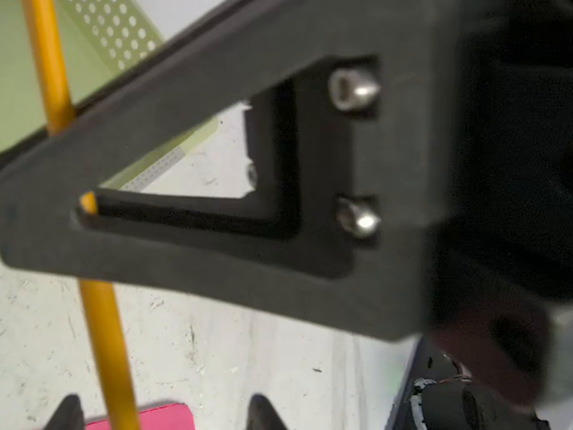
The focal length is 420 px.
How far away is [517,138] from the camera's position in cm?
7.5

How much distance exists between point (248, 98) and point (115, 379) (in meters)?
0.06

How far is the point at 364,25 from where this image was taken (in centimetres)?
6.5

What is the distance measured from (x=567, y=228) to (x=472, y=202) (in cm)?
1.4

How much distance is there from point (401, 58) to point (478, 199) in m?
0.03

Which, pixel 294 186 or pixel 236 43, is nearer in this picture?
pixel 236 43

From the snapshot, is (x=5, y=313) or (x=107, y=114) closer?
(x=107, y=114)

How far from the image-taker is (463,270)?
0.08 m

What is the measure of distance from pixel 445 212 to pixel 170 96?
5.0cm

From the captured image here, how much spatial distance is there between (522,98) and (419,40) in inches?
0.69

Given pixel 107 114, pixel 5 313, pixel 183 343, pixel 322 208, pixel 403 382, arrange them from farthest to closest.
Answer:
1. pixel 403 382
2. pixel 183 343
3. pixel 5 313
4. pixel 322 208
5. pixel 107 114

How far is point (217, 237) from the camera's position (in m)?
0.08

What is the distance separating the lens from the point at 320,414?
474 millimetres

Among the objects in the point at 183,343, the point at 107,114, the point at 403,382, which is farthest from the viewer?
the point at 403,382

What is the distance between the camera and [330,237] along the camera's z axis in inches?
3.37

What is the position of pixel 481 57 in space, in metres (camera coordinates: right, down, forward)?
(0.029, -0.023, 0.075)

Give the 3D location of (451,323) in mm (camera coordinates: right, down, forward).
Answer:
(27, 17, 86)

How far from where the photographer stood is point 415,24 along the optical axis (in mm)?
66

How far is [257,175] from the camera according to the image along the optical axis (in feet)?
0.34

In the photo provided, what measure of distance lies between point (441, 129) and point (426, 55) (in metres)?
0.01

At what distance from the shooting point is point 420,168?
0.07 m

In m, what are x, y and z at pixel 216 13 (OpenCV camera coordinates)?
(-0.015, -0.040, 0.085)
